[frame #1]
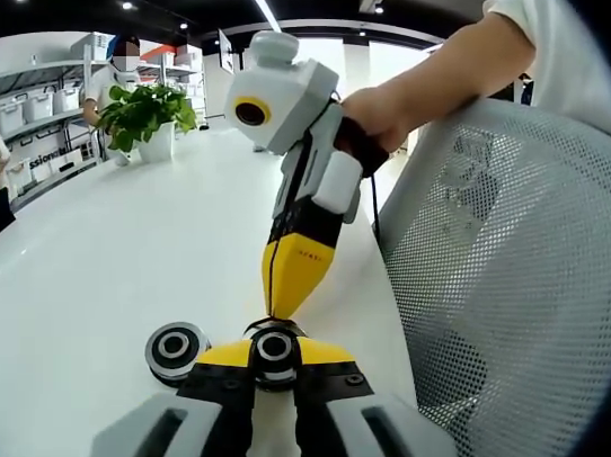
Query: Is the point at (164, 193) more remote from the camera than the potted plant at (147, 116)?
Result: No
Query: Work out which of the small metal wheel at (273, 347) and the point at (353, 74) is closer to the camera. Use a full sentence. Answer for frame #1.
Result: For the small metal wheel at (273, 347) versus the point at (353, 74), closer to the camera is the small metal wheel at (273, 347).
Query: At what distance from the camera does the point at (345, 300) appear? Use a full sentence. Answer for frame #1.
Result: The point at (345, 300) is at a depth of 0.178 m.
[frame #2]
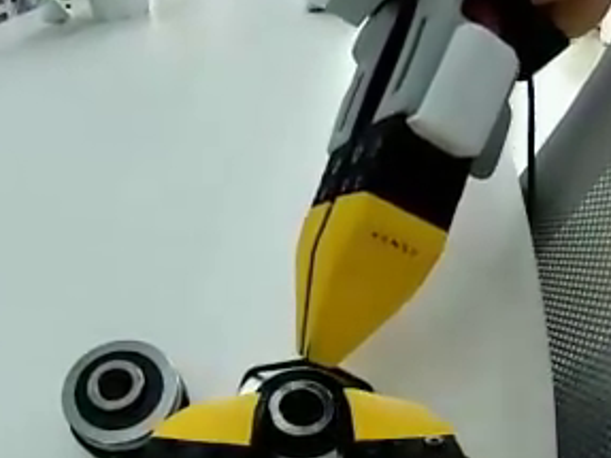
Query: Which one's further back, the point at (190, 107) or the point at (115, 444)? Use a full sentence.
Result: Between the point at (190, 107) and the point at (115, 444), the greater distance from the camera belongs to the point at (190, 107).
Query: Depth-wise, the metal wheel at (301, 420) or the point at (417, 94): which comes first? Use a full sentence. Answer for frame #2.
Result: Out of the metal wheel at (301, 420) and the point at (417, 94), closest to the camera is the point at (417, 94).
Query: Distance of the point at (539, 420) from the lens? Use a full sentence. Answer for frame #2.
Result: Relative to the camera, the point at (539, 420) sits at a depth of 0.134 m.
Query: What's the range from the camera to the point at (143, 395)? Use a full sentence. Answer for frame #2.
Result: The camera is separated from the point at (143, 395) by 0.129 m.
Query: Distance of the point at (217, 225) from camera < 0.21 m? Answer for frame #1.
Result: No
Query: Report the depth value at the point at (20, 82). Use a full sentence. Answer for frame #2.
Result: The camera depth at the point at (20, 82) is 0.456 m.
